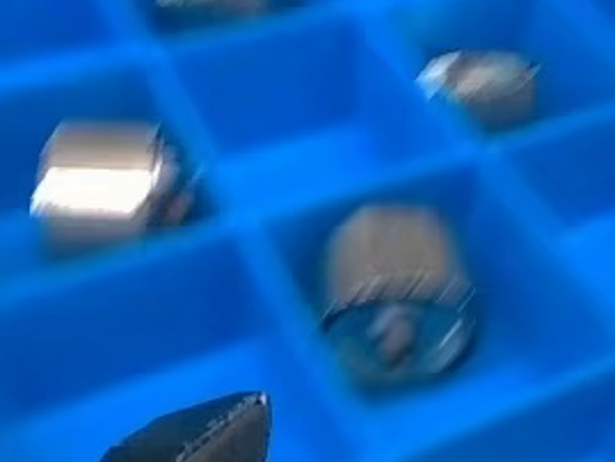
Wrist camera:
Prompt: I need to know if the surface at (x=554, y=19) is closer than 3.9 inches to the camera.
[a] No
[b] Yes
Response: a

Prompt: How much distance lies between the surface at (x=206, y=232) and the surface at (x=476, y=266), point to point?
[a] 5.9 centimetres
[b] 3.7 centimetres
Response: a

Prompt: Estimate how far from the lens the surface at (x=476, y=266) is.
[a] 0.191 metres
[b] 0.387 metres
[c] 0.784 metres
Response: a

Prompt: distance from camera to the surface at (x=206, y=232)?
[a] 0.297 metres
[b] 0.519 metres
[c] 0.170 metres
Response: c

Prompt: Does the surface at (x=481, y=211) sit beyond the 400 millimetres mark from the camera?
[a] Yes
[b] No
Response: b

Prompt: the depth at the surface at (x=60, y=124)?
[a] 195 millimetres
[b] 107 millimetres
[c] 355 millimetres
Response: a

